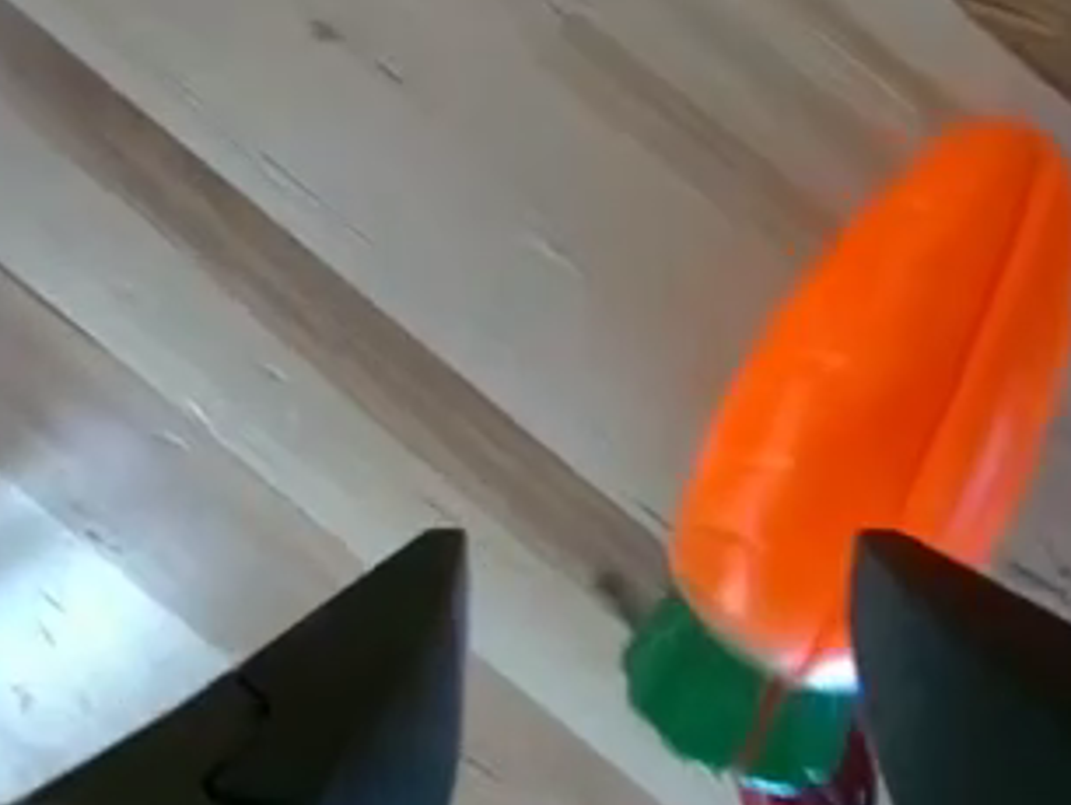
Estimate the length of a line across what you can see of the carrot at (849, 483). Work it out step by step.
True size ≈ 9.0 cm
Endpoints: (680, 755), (1059, 149)
Size in the image = sqrt((1059 - 680)^2 + (755 - 149)^2) = 715 px
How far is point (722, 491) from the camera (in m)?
0.136
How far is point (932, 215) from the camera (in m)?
0.126
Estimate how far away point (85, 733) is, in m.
0.255
